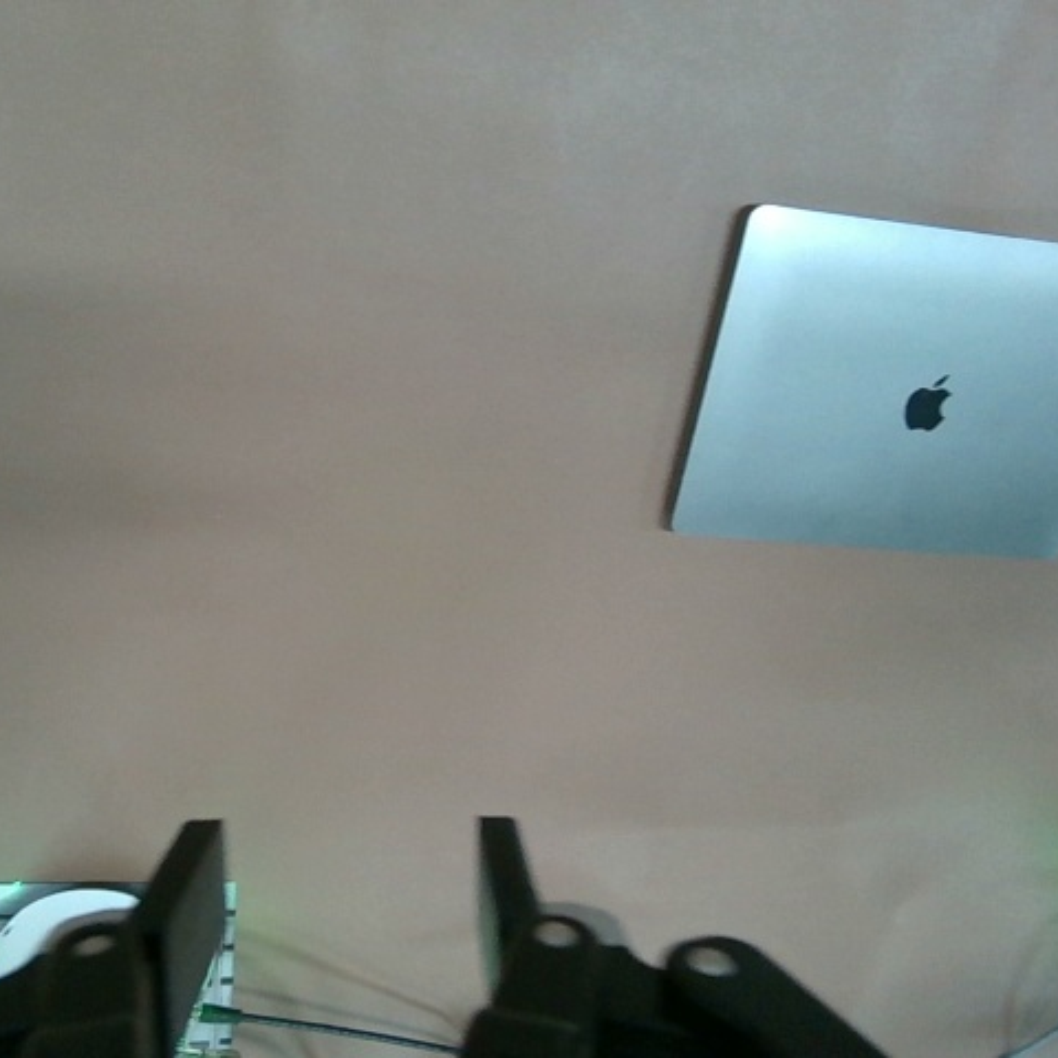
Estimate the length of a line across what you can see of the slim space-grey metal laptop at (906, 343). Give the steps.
Actual span ≈ 21.3 cm
Edges: (880, 546), (922, 227)
Span in the image = √((922 - 880)² + (546 - 227)²) = 322 px
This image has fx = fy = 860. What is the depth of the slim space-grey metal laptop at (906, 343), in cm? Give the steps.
Distance from the camera = focal length × actual span / span in the image = 860 × 21.3 / 322 = 56.9 cm
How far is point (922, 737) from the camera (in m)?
0.687
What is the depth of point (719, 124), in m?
0.480
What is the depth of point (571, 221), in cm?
49.3
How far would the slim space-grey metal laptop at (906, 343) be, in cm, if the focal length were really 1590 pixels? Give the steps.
Distance from the camera = focal length × actual span / span in the image = 1590 × 21.3 / 322 = 105.2 cm
